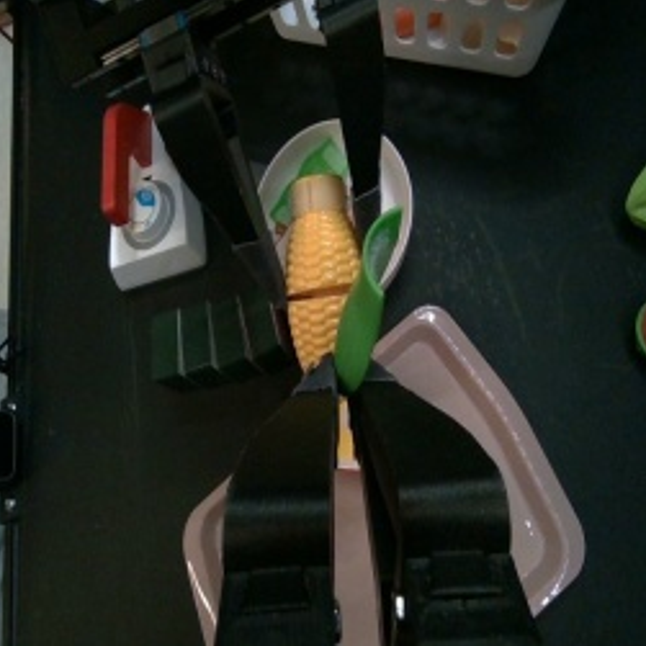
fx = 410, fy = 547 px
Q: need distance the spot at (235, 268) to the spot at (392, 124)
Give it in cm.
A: 17.9 cm
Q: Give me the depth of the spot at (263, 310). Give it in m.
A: 0.327 m
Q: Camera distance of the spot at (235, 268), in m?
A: 0.388 m
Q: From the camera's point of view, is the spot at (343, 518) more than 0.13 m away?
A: yes
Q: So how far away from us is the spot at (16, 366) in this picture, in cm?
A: 41.3 cm
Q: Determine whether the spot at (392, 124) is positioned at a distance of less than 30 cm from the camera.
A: no
